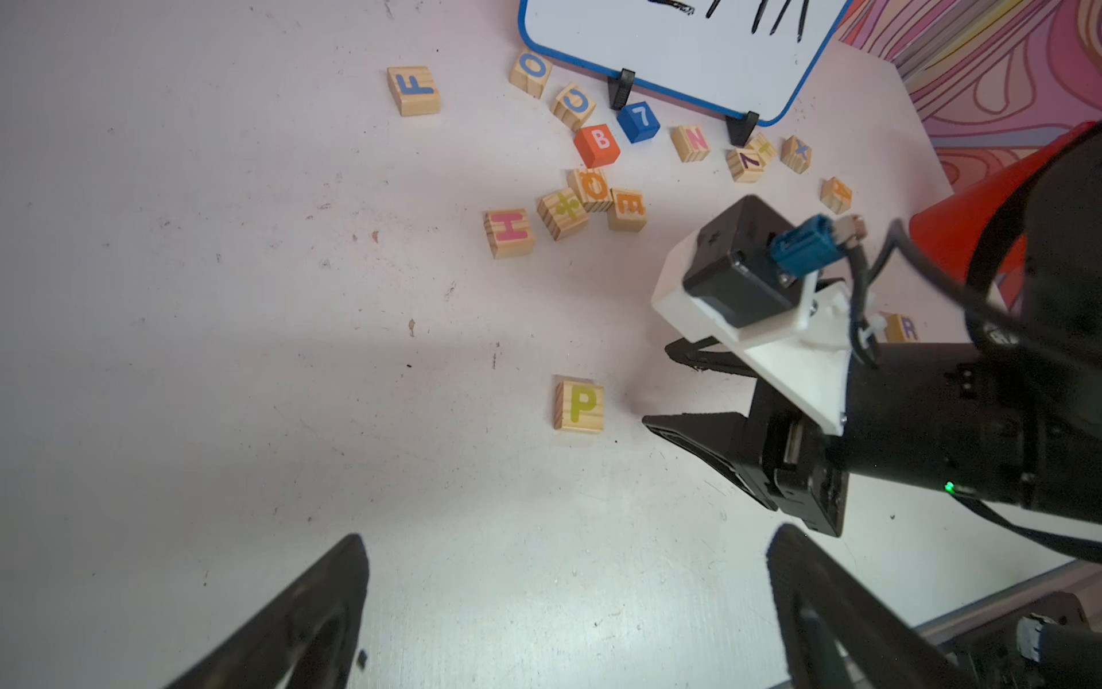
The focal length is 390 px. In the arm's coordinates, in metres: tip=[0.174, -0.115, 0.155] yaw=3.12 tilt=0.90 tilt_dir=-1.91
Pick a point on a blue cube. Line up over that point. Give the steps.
Blue cube: at (637, 118)
Going straight down, the gripper lands at: (457, 523)
Offset right in the image ≈ 0.131 m
Offset up in the image ≈ 0.319 m
Image right, in the arm's axes = (cos(yaw), sin(yaw)) = (cos(3.12), sin(3.12)) = (-1.000, 0.022)
Image up, in the arm's axes = (-sin(yaw), cos(yaw)) = (-0.022, -1.000)
Move = offset right * image right + offset up * image up = 0.131 * (-1.000, 0.022) + 0.319 * (-0.022, -1.000) = (-0.138, -0.316) m
New position = tip + move = (0.174, -0.115) + (-0.138, -0.316) = (0.036, -0.431) m
Distance to move = sqrt((-0.138)^2 + (-0.316)^2) = 0.345 m
Lined up to begin with (within 0.02 m)? 0.345 >= 0.02, so no
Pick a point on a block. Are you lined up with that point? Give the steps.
Block: at (415, 92)
Going straight down, the gripper lands at: (457, 523)
Offset right in the image ≈ -0.058 m
Offset up in the image ≈ 0.270 m
Image right, in the arm's axes = (cos(yaw), sin(yaw)) = (cos(3.12), sin(3.12)) = (-1.000, 0.022)
Image up, in the arm's axes = (-sin(yaw), cos(yaw)) = (-0.022, -1.000)
Move = offset right * image right + offset up * image up = -0.058 * (-1.000, 0.022) + 0.270 * (-0.022, -1.000) = (0.052, -0.271) m
New position = tip + move = (0.174, -0.115) + (0.052, -0.271) = (0.226, -0.386) m
Distance to move = sqrt(0.052^2 + (-0.271)^2) = 0.276 m
Lined up (within 0.02 m)? 0.276 >= 0.02, so no
